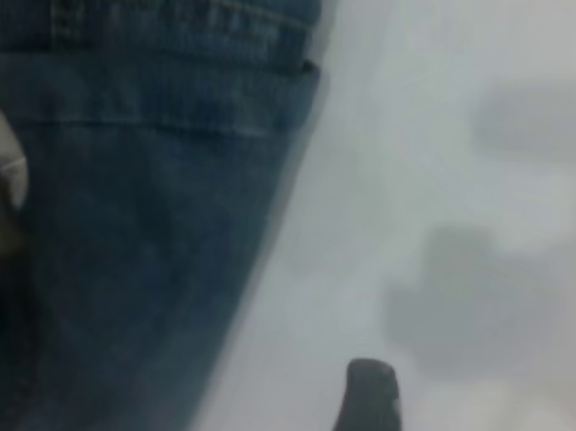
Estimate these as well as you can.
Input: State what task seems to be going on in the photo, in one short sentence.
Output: A gripper seems to be handling or folding a denim garment.
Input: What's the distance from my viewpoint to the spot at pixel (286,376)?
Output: Approx. 0.294 meters
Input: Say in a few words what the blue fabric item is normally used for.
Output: Wearing as clothing.
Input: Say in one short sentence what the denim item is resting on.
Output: The denim item is on a white surface.
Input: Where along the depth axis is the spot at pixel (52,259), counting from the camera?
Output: Approx. 0.271 meters
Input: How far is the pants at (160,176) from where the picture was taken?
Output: Approx. 0.272 meters
